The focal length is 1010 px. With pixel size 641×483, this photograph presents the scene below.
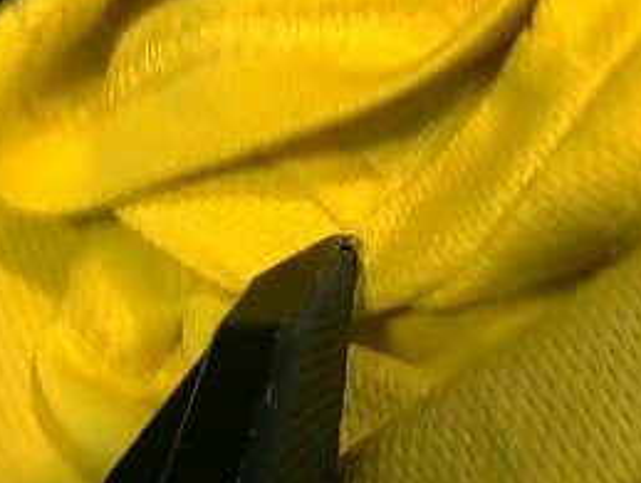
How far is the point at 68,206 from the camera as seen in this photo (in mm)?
125

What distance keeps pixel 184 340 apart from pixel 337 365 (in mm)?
24

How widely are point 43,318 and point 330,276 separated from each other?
42mm

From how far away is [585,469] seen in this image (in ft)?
0.294

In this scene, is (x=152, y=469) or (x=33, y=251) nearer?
(x=152, y=469)

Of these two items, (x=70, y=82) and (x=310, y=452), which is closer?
(x=310, y=452)

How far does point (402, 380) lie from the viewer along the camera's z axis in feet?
0.353

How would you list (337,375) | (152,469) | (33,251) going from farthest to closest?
(33,251)
(337,375)
(152,469)

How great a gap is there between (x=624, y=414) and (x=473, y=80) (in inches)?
1.78

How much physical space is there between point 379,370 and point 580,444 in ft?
0.085

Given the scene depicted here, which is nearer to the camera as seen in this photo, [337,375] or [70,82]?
[337,375]

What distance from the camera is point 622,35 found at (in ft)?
0.342

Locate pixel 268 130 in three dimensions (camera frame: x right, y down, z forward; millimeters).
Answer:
(-6, -13, 118)

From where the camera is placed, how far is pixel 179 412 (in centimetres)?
8.5

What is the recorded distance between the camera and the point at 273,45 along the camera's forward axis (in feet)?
0.399

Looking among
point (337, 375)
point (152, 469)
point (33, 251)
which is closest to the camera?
point (152, 469)

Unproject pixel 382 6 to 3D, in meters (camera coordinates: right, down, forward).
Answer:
(0.007, -0.028, 0.120)

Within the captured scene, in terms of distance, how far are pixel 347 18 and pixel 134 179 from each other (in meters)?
0.031

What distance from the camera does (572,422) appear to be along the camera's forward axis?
0.299 feet

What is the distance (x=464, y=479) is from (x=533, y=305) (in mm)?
20

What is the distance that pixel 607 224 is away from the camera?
0.099m

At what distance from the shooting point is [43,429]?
120 mm

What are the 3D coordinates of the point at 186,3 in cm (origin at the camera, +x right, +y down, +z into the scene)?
(-1.7, -3.1, 13.2)
